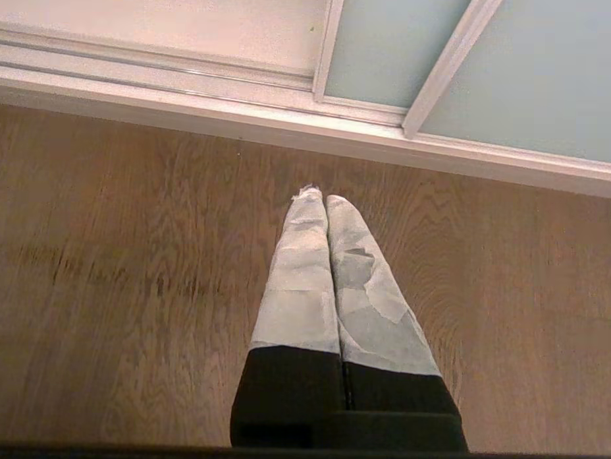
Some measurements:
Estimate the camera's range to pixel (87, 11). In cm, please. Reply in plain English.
I'd say 73.4 cm.
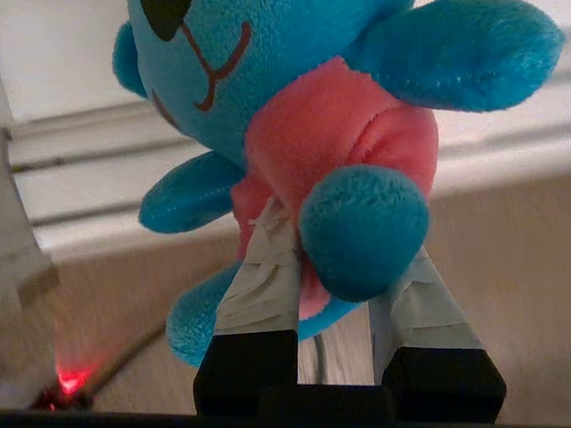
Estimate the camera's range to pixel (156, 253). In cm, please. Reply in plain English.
I'd say 42.3 cm.
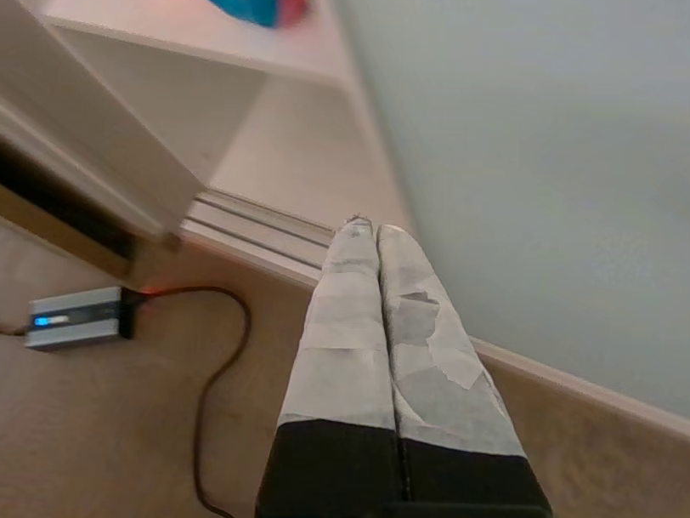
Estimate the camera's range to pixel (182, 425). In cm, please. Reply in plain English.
I'd say 104.2 cm.
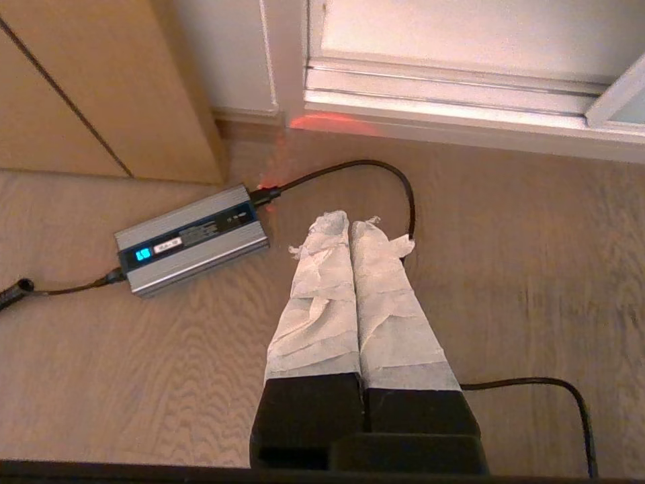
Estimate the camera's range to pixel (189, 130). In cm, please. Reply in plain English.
I'd say 60.1 cm.
